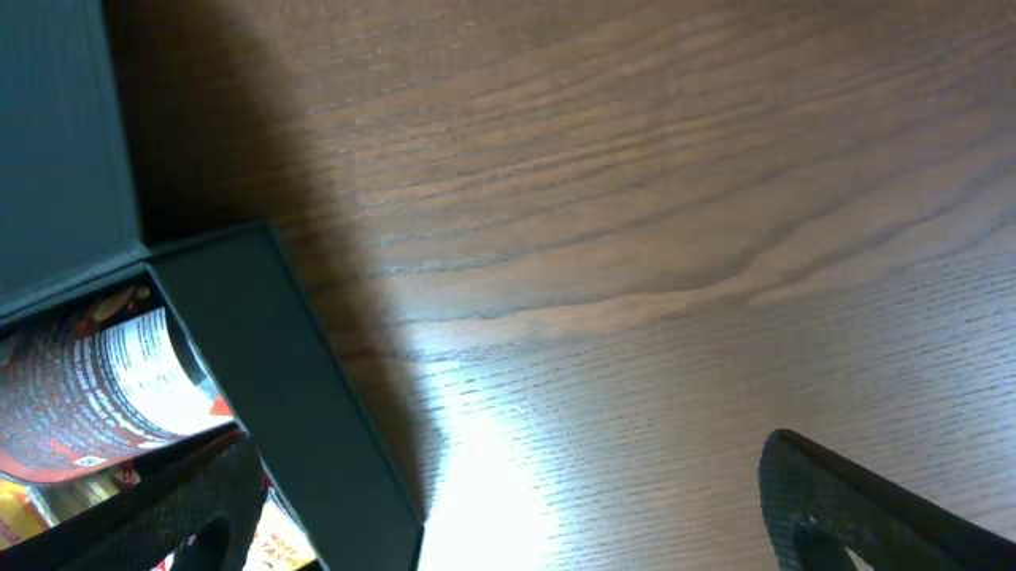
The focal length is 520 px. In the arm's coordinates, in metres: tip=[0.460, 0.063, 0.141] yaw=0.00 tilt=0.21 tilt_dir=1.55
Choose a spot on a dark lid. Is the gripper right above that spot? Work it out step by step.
Dark lid: at (69, 203)
Going straight down, the gripper lands at: (503, 287)
Offset right in the picture ≈ -0.142 m
Offset up in the picture ≈ 0.043 m
Picture right, in the arm's axes = (cos(yaw), sin(yaw)) = (cos(0.00), sin(0.00)) = (1.000, 0.000)
Picture up, in the arm's axes = (-sin(yaw), cos(yaw)) = (0.000, 1.000)
Move = offset right × picture right + offset up × picture up = -0.142 × (1.000, 0.000) + 0.043 × (0.000, 1.000) = (-0.142, 0.043) m
New position = tip + move = (0.460, 0.063) + (-0.142, 0.043) = (0.318, 0.106) m
Distance to move = √((-0.142)² + 0.043²) = 0.148 m
Lined up (within 0.02 m)? 0.148 ≥ 0.02, so no
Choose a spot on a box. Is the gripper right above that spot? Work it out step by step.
Box: at (75, 245)
Going straight down, the gripper lands at: (503, 287)
Offset right in the picture ≈ -0.137 m
Offset up in the picture ≈ 0.031 m
Picture right, in the arm's axes = (cos(yaw), sin(yaw)) = (cos(0.00), sin(0.00)) = (1.000, 0.000)
Picture up, in the arm's axes = (-sin(yaw), cos(yaw)) = (0.000, 1.000)
Move = offset right × picture right + offset up × picture up = -0.137 × (1.000, 0.000) + 0.031 × (0.000, 1.000) = (-0.137, 0.031) m
New position = tip + move = (0.460, 0.063) + (-0.137, 0.031) = (0.323, 0.094) m
Distance to move = √((-0.137)² + 0.031²) = 0.140 m
Lined up (within 0.02 m)? 0.140 ≥ 0.02, so no
